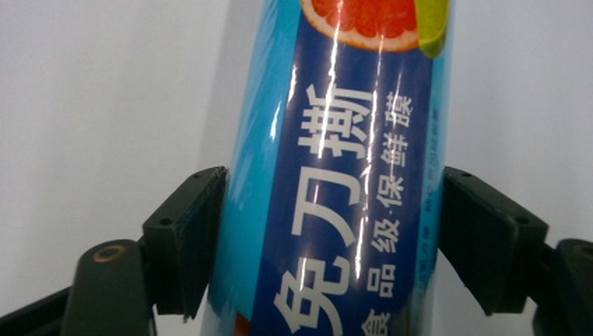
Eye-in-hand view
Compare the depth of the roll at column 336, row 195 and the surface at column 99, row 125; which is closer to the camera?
The roll at column 336, row 195.
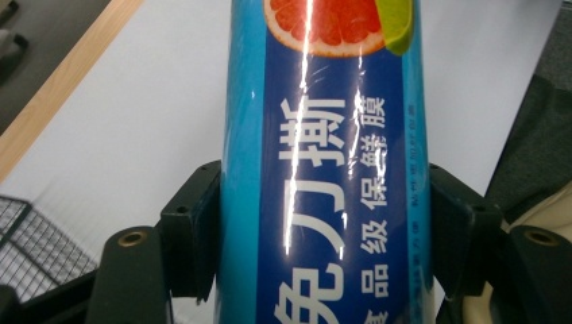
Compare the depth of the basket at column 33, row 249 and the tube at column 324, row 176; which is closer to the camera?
The tube.
